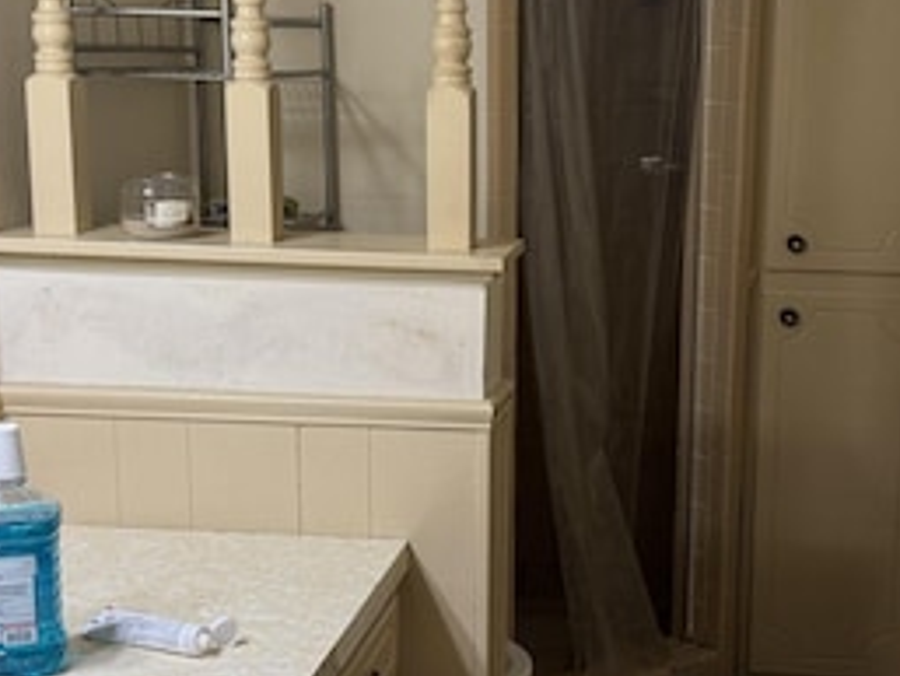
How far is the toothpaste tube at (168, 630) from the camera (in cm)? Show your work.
Edges: (81, 627), (238, 638)
True size ≈ 16.3 cm
Size in the image = √((238 - 81)² + (638 - 627)²) = 157 px
Focal length ≈ 1470 px
Depth = focal length × true size / size in the image = 1470 × 16.3 / 157 = 152.6 cm
